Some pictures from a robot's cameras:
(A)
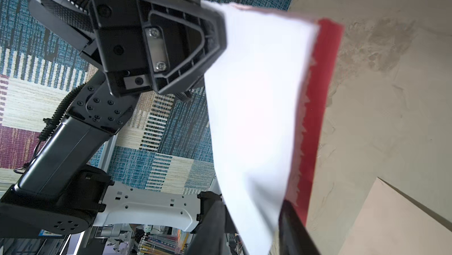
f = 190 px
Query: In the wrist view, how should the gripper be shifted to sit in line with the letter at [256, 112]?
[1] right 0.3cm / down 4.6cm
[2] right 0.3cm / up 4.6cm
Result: [2] right 0.3cm / up 4.6cm
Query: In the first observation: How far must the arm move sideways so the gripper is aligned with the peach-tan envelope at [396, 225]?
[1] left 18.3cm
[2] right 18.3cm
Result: [2] right 18.3cm
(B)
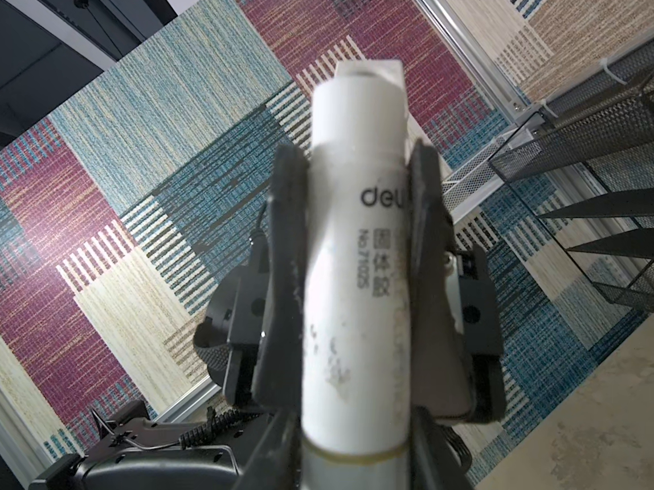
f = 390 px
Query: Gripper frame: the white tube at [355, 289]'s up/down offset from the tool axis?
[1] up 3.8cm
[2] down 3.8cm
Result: [1] up 3.8cm
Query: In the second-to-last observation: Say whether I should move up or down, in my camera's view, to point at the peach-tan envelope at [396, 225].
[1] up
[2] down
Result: [2] down
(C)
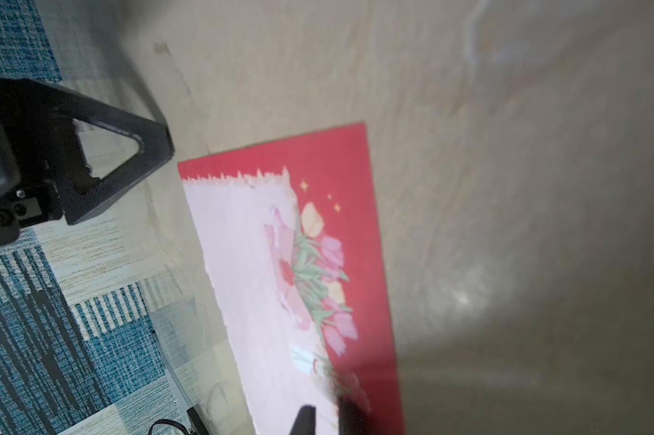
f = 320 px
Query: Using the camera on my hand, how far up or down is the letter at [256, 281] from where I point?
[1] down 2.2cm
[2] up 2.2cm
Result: [2] up 2.2cm
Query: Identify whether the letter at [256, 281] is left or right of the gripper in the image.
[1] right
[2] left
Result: [2] left
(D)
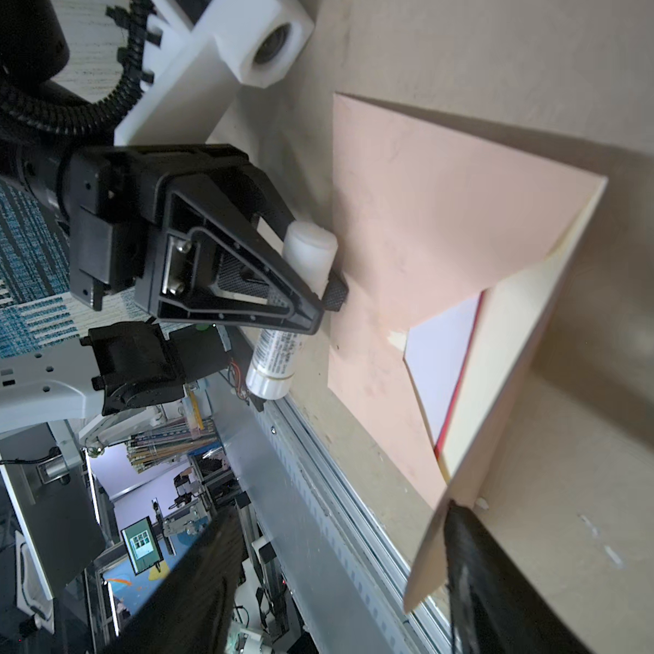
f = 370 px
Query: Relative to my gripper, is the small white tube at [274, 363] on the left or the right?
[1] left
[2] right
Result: [1] left
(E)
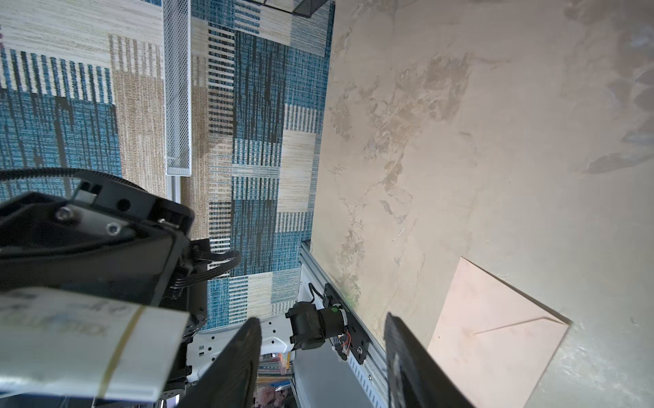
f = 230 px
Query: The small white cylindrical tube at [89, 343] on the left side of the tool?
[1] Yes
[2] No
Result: [1] Yes
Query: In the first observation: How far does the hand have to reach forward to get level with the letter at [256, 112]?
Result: 1.2cm
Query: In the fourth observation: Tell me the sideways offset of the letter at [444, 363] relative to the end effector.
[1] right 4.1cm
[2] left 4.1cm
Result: [1] right 4.1cm
